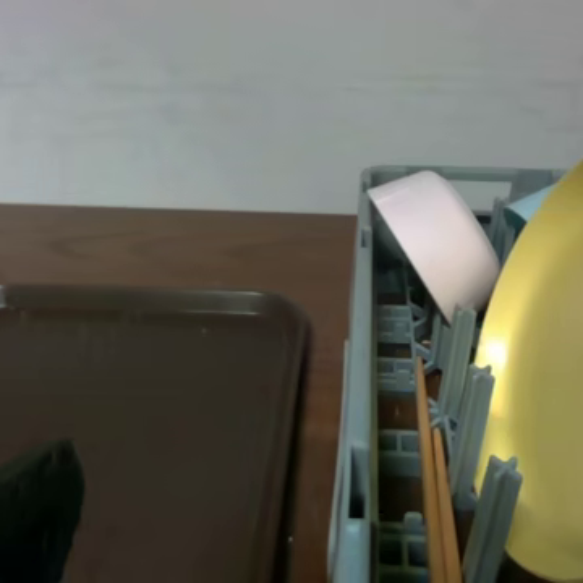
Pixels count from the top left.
The gripper is lined up with the chopstick at <433, 517> once it moves 50 millimetres right and 135 millimetres down.
Lining my fingers up with the black tray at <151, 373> takes a sideways move of 125 millimetres left.
To be level with the chopstick at <433, 517>, the gripper must still advance 114 millimetres.
Only counting the approach direction, the black tray is forward of the fingertip plane by 235 millimetres.
